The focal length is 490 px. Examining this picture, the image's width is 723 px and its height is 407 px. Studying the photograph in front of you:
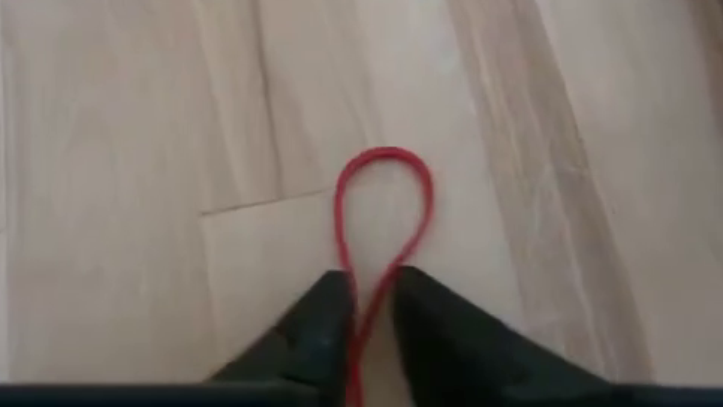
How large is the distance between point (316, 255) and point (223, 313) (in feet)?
0.07

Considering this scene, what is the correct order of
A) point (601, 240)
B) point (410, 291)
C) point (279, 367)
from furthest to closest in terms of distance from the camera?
1. point (601, 240)
2. point (410, 291)
3. point (279, 367)

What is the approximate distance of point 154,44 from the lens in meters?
0.11

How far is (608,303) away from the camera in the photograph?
0.359ft

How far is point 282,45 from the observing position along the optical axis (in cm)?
11.4

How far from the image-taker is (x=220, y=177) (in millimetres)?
103

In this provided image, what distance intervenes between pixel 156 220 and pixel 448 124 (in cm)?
6.8

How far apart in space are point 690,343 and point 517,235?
43 mm

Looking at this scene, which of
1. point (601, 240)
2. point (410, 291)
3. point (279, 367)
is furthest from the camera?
point (601, 240)

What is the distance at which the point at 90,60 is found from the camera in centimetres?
10.9

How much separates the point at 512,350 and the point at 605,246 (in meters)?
0.06

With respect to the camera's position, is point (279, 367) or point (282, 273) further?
point (282, 273)

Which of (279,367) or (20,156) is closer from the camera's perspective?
(279,367)

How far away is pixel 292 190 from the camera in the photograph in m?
0.10

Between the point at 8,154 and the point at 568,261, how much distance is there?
5.06 inches

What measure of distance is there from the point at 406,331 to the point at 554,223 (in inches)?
1.73

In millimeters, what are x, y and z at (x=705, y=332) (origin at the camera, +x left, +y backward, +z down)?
(-74, -110, 28)

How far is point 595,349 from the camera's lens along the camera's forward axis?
10.7 cm

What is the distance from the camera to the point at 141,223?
3.94 inches

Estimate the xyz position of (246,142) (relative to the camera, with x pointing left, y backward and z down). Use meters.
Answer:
(0.025, -0.104, -0.013)

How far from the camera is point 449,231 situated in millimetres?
104

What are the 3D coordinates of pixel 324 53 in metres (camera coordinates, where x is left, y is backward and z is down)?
(0.009, -0.114, -0.036)

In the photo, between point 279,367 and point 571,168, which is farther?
point 571,168
